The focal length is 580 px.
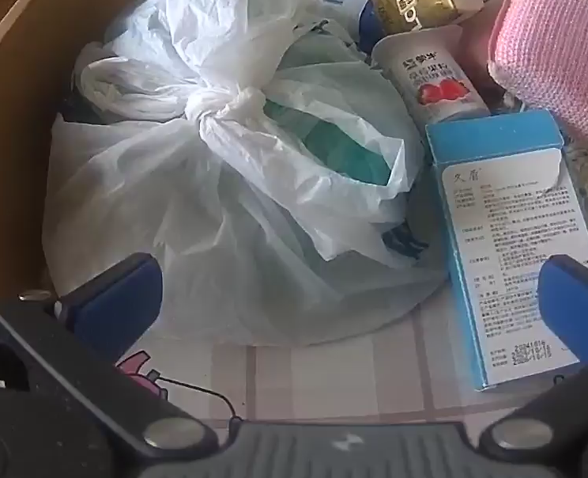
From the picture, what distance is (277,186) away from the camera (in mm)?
245

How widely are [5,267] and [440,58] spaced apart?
10.63 inches

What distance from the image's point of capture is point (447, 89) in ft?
1.057

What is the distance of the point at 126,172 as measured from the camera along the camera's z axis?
0.247 m

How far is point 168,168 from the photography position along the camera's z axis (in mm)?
251

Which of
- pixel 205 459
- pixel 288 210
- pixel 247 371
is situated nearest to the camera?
pixel 205 459

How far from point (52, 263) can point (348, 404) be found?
0.155 m

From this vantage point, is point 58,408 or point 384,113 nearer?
point 58,408

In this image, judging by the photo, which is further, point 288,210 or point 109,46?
point 109,46

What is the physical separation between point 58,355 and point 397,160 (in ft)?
0.655

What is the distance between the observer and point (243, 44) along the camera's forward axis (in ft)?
0.845

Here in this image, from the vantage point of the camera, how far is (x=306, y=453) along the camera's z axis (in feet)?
0.189

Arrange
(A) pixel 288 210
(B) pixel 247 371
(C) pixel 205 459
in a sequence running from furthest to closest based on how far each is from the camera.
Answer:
(B) pixel 247 371 → (A) pixel 288 210 → (C) pixel 205 459

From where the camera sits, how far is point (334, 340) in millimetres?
289

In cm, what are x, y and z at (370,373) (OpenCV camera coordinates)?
(3.5, 6.5, 27.9)

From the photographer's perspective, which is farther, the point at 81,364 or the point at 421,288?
the point at 421,288

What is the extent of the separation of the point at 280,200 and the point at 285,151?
21mm

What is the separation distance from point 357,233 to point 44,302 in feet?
0.601

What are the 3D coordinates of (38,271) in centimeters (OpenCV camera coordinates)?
(-13.8, 2.2, 30.2)

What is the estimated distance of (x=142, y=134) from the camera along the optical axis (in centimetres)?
25.0

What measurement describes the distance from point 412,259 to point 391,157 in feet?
0.190

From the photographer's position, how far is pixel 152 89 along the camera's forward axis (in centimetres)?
27.0

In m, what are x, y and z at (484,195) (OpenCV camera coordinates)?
(0.094, -0.020, 0.283)
